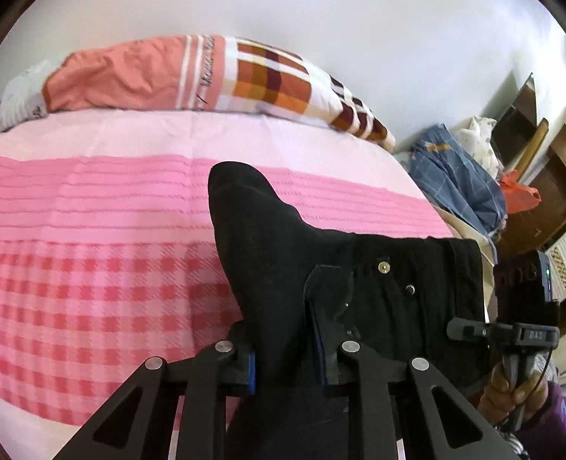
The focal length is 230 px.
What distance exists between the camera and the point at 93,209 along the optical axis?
0.588ft

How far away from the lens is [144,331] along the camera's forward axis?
0.143m

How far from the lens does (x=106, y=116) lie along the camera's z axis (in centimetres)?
26.3

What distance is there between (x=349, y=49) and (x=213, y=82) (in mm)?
413

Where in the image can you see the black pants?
(285, 258)

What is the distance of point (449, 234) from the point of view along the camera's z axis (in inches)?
19.50

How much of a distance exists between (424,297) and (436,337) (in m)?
0.034

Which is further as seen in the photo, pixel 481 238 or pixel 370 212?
pixel 481 238

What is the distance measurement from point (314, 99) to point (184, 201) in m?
0.368

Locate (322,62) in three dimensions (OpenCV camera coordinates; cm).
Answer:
(10.3, -44.9, 49.6)

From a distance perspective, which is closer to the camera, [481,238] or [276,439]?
[276,439]

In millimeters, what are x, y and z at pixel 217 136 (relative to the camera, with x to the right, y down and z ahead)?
(-103, -147, 333)

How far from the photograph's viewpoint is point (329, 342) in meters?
0.078

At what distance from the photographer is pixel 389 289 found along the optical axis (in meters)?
0.150

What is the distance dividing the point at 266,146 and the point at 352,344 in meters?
0.344

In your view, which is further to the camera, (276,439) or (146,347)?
(146,347)

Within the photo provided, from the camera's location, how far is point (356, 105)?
539 millimetres

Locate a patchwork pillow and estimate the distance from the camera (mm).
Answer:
(210, 77), 317 mm

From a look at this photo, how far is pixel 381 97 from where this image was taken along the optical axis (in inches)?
25.06
